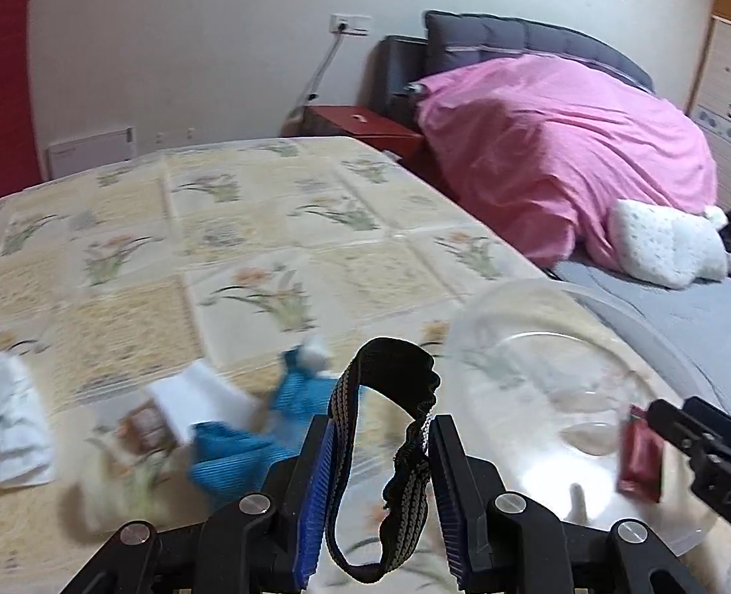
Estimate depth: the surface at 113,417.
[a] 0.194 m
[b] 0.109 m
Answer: [a] 0.194 m
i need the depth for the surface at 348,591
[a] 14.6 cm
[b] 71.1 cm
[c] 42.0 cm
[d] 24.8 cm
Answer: [a] 14.6 cm
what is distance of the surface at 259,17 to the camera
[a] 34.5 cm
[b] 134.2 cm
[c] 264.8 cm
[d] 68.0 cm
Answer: [b] 134.2 cm
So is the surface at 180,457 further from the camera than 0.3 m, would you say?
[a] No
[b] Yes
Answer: [a] No
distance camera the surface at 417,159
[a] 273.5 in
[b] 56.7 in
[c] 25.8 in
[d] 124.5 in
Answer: [b] 56.7 in
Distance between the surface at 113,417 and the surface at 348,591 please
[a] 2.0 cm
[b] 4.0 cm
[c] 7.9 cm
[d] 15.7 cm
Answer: [d] 15.7 cm
